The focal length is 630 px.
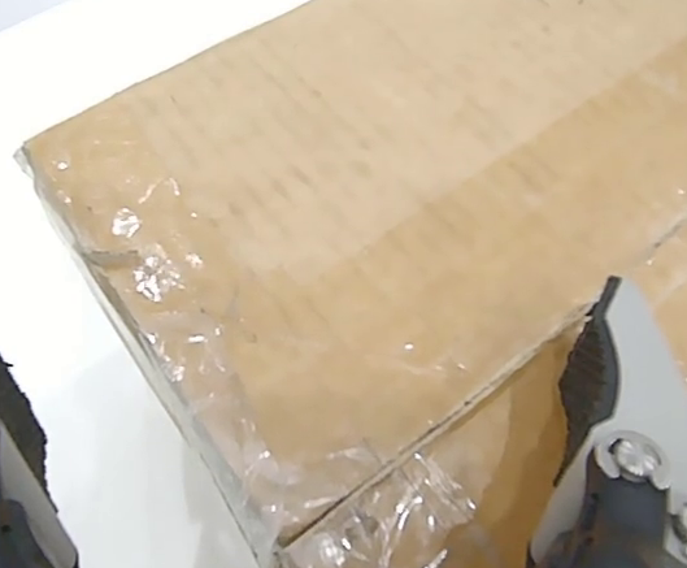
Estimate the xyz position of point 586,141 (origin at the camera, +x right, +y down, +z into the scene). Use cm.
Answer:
(6.2, -3.7, 16.4)

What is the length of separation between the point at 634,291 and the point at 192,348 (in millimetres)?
84

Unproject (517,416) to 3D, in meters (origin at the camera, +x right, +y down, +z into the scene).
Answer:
(0.034, 0.026, 0.127)

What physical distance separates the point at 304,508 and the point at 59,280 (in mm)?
242

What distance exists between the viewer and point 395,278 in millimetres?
138

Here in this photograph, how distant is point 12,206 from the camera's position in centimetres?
32.6

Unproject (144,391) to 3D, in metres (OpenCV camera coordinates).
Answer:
(-0.092, 0.050, 0.284)

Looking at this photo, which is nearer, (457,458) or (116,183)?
(457,458)

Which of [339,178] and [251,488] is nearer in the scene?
[251,488]

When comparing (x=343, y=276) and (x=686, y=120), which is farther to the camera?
(x=686, y=120)

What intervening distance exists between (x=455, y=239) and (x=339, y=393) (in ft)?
0.150

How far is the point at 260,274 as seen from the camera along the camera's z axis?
13.7 cm

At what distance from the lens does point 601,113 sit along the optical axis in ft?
0.555

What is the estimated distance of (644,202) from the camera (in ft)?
0.508

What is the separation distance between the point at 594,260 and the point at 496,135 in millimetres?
41

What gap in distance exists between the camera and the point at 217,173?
150 millimetres

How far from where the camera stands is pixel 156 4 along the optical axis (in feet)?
1.337

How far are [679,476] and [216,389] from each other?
7.9 centimetres

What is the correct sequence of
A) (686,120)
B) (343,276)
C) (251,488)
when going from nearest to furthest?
(251,488) < (343,276) < (686,120)

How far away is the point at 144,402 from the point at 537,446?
0.671 ft

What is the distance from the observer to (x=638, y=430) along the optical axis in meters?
0.093

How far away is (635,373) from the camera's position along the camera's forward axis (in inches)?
3.98

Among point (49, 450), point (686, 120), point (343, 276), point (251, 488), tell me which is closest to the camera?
point (251, 488)
